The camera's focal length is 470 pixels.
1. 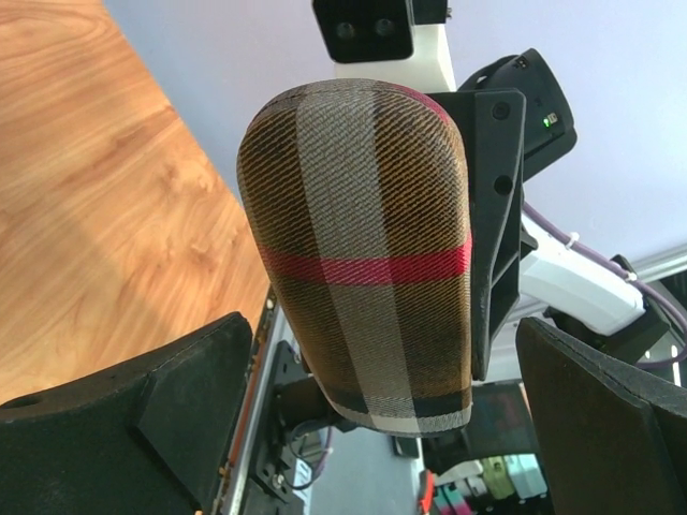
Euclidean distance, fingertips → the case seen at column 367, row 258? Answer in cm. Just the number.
3.5

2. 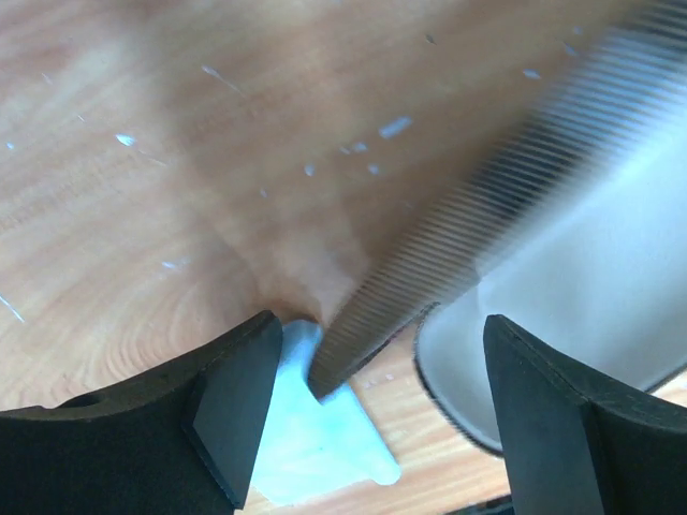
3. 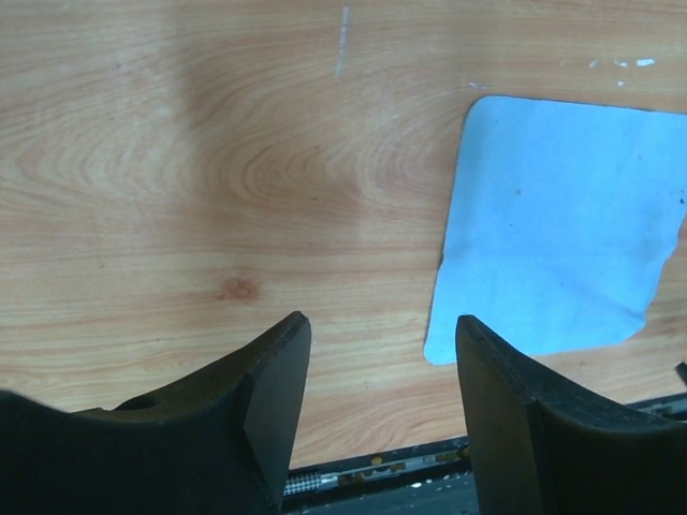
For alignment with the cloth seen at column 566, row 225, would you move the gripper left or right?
right

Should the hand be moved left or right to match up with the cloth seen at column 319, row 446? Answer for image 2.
left

